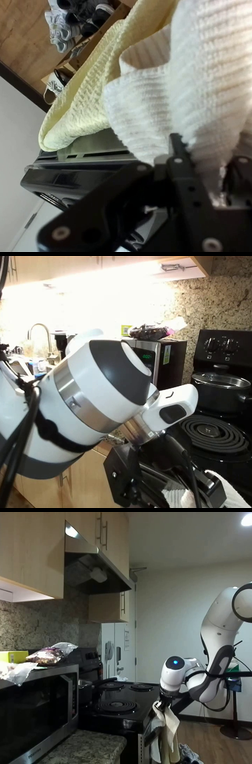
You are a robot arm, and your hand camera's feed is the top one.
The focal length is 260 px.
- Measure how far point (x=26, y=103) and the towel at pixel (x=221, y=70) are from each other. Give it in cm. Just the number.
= 252.6
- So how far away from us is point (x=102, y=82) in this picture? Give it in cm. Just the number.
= 33.3
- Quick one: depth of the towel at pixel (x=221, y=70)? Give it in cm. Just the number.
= 12.3
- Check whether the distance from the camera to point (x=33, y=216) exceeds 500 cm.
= Nope.
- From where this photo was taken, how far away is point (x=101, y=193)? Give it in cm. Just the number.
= 10.4
